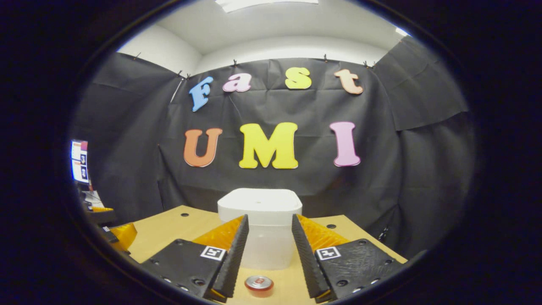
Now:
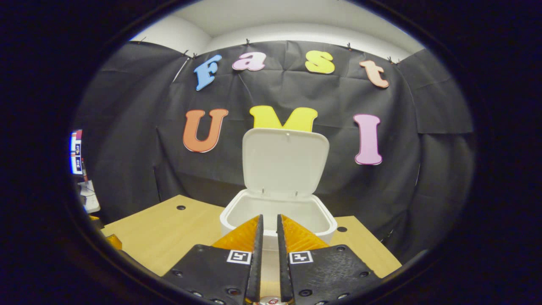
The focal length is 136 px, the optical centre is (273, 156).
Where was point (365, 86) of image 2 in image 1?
[339, 95]
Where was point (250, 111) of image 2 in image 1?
[241, 129]
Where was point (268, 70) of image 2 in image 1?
[253, 91]
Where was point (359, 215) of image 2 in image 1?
[348, 214]
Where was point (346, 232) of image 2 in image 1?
[336, 229]
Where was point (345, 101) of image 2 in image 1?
[321, 111]
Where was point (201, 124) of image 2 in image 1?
[199, 142]
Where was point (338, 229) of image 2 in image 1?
[327, 226]
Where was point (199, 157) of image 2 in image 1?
[199, 171]
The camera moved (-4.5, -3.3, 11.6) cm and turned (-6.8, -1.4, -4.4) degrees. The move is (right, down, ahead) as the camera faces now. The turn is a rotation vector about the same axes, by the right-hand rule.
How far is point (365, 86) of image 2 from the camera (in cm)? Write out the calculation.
In image 1: (339, 95)
Lens distortion: too large to triangulate
Depth by eye ≈ 55.6 cm
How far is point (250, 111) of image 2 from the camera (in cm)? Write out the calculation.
In image 1: (241, 129)
Lens distortion: too large to triangulate
Depth by eye ≈ 69.0 cm
